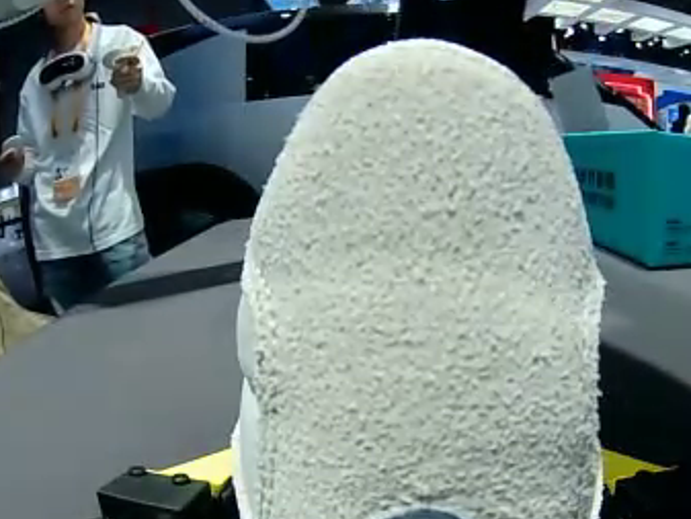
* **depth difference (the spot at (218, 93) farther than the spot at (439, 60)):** 2447 mm
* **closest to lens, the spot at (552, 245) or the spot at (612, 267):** The spot at (552, 245)
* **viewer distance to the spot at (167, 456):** 170 mm
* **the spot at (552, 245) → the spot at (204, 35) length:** 2966 mm
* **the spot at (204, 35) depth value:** 2459 mm
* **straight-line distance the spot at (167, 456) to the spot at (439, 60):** 186 mm
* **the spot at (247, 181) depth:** 2608 mm
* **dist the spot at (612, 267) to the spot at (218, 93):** 2610 mm
